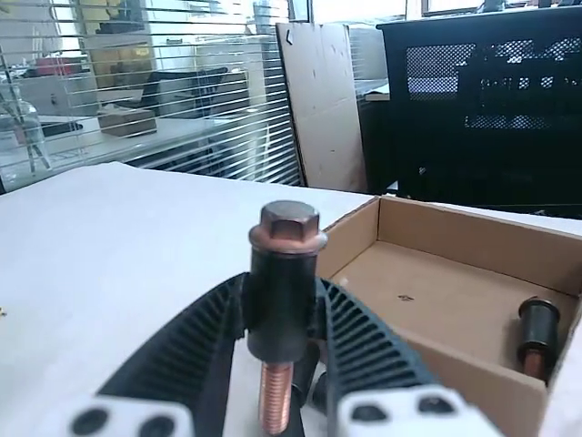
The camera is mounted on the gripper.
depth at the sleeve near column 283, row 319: 4.6 in.
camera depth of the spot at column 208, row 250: 15.8 in.
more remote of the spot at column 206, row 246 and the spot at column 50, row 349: The spot at column 206, row 246.
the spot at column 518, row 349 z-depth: 8.9 in.
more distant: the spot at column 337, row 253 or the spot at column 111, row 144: The spot at column 111, row 144.
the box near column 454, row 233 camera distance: 12.6 in.
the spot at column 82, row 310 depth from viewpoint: 12.6 in.
